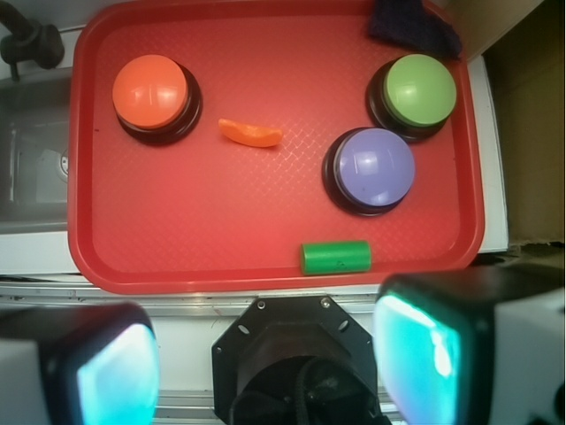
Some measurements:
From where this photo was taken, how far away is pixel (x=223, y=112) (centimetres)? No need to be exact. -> 30 centimetres
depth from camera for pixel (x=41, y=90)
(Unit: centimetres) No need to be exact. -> 30 centimetres
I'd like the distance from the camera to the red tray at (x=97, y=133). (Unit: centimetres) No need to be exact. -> 29 centimetres
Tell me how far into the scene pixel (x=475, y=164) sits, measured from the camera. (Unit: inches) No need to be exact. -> 11 inches
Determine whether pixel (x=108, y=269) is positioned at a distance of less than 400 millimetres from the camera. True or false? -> True
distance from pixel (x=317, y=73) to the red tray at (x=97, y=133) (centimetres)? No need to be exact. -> 24 centimetres
